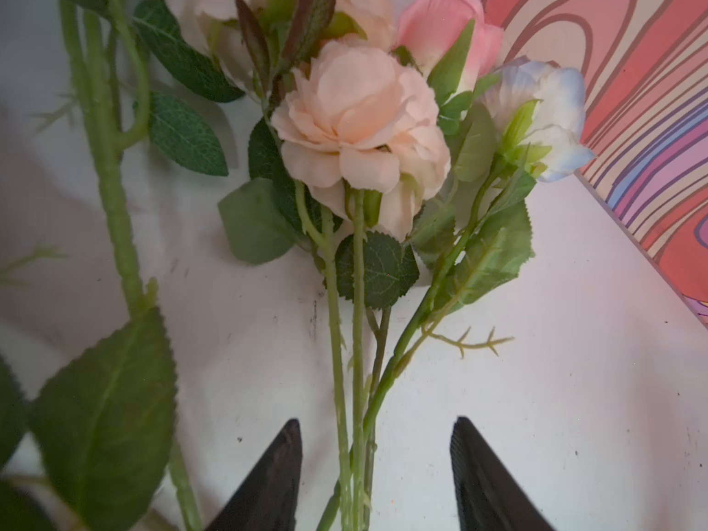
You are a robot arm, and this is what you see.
the surface at (689, 216) depth value: 0.318 m
the surface at (643, 373) camera distance: 0.304 m
line length the white desk located at (578, 373) to the pink bud located at (449, 42): 0.254 m
extra depth of the surface at (593, 267) over the pink bud located at (449, 42): 0.126 m
